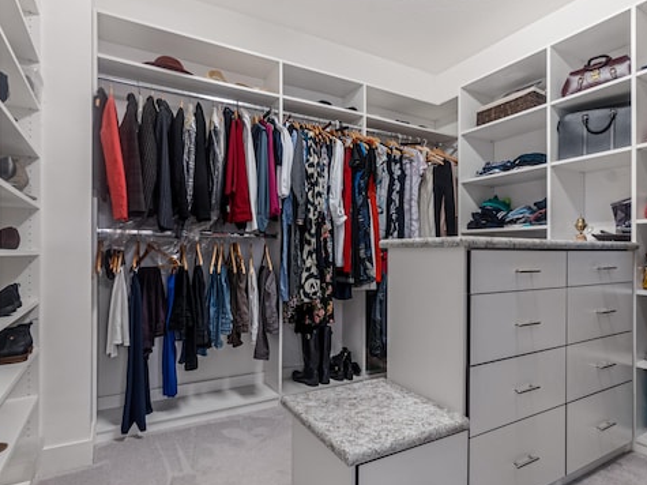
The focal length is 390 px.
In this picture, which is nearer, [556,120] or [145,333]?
[145,333]

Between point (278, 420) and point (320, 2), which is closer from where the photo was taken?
point (278, 420)

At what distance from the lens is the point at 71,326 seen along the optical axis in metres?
1.81

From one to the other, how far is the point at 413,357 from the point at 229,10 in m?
2.73

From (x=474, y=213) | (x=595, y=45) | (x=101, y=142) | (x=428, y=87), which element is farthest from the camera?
(x=428, y=87)

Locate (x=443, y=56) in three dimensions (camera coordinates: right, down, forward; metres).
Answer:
(1.07, -1.64, 3.51)

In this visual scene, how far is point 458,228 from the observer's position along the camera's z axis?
3219 mm

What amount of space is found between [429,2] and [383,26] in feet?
1.37

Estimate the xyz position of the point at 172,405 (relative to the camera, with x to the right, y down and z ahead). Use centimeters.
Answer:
(-95, 103, 241)

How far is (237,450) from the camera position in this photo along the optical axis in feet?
6.38

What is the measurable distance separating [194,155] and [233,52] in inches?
31.5

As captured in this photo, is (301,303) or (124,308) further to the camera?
(301,303)

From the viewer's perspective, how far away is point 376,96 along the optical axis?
10.8 feet

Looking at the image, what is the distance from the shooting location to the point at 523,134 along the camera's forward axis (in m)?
3.10

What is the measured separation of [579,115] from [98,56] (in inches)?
110

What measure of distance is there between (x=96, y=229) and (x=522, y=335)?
6.80 feet

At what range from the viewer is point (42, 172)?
1806 millimetres

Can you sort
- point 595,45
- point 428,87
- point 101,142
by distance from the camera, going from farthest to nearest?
1. point 428,87
2. point 595,45
3. point 101,142

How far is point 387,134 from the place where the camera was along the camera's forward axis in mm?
3383

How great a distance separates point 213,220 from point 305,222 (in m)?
0.58

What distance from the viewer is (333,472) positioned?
113 cm

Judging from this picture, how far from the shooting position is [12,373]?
1462 millimetres

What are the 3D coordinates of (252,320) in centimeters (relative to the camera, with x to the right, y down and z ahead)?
(-45, 50, 244)
